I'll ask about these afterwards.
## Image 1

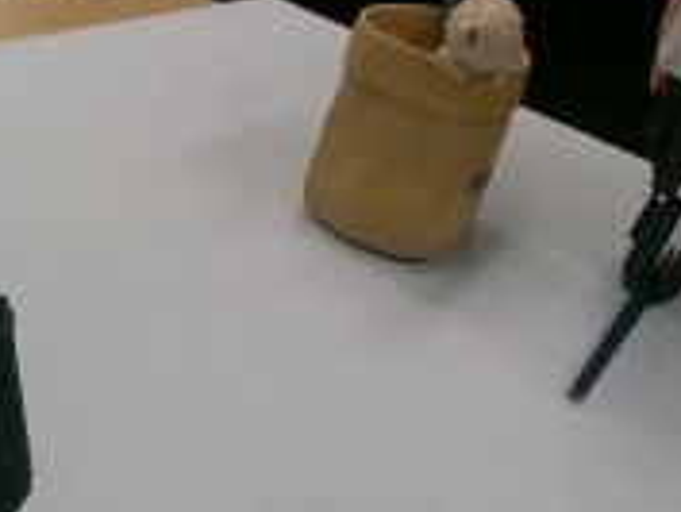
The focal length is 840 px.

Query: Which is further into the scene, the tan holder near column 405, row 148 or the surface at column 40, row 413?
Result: the tan holder near column 405, row 148
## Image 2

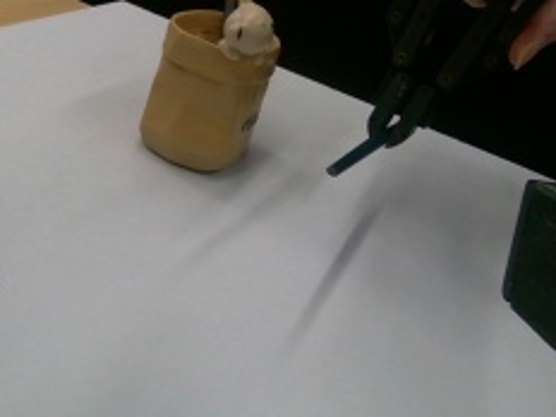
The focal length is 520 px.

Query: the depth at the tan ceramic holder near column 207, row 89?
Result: about 28.9 cm
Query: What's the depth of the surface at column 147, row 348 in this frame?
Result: about 20.4 cm
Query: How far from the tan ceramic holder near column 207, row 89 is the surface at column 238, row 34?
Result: about 3.8 cm
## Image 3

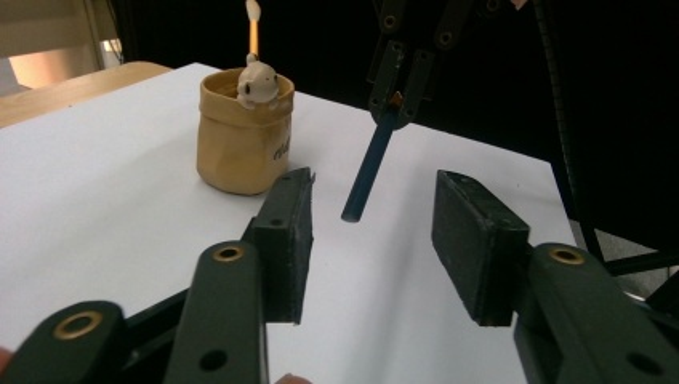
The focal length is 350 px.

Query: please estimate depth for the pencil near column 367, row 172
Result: about 16.2 cm
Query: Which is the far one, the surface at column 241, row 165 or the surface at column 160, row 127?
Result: the surface at column 160, row 127
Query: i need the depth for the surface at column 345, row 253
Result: about 24.6 cm
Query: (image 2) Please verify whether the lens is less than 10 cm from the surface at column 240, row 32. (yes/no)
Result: no
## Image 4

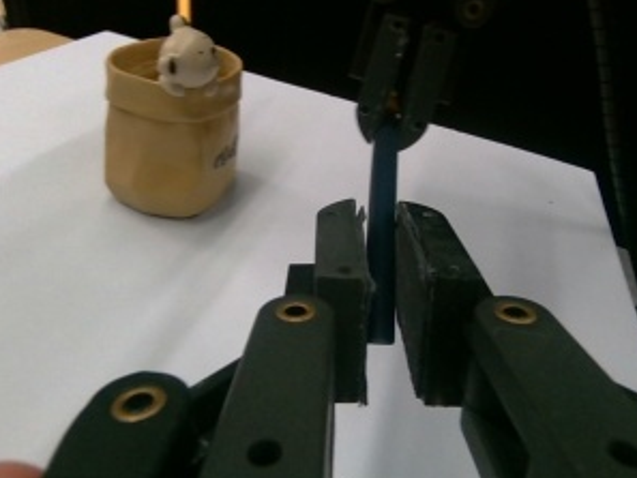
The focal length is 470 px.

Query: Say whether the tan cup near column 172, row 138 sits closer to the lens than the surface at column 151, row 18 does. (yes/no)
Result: yes
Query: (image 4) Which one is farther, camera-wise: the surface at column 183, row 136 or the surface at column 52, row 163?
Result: the surface at column 52, row 163
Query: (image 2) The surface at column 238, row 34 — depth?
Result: about 26.5 cm
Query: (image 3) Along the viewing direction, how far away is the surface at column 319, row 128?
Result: about 39.2 cm
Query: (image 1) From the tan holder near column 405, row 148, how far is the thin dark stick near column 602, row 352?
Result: about 10.3 cm
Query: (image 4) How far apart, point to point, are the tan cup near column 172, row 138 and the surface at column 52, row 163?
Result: about 10.5 cm
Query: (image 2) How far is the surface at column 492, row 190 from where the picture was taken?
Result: about 42.9 cm
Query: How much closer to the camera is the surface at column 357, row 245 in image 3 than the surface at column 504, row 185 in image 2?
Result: 18.6 cm
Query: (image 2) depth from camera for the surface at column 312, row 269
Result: about 28.1 cm
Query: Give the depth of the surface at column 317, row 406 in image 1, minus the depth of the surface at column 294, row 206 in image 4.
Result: -5.4 cm
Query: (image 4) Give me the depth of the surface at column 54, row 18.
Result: about 124.7 cm
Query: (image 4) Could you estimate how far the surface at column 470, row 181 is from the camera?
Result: about 35.8 cm
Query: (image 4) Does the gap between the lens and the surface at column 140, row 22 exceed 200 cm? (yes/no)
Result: no
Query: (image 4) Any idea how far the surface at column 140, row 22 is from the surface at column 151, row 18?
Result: about 3.9 cm
